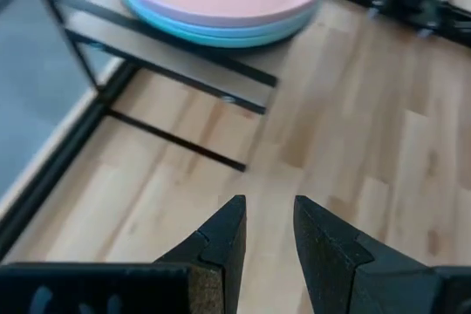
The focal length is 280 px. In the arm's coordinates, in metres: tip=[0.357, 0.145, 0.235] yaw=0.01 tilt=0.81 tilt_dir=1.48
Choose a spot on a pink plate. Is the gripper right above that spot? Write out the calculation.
Pink plate: at (217, 13)
Spot straight below the gripper: (237, 267)
Gap right in the image: about -0.028 m
Gap up in the image: about 0.147 m
Image right, in the arm's axes = (cos(yaw), sin(yaw)) = (cos(0.01), sin(0.01)) = (1.000, 0.010)
Image up, in the arm's axes = (-sin(yaw), cos(yaw)) = (-0.010, 1.000)
Move = gap right * image right + gap up * image up = -0.028 * (1.000, 0.010) + 0.147 * (-0.010, 1.000) = (-0.029, 0.147) m
New position = tip + move = (0.357, 0.145) + (-0.029, 0.147) = (0.328, 0.292) m
Distance to move = sqrt((-0.029)^2 + 0.147^2) = 0.150 m
Lined up (within 0.02 m)? 0.150 >= 0.02, so no
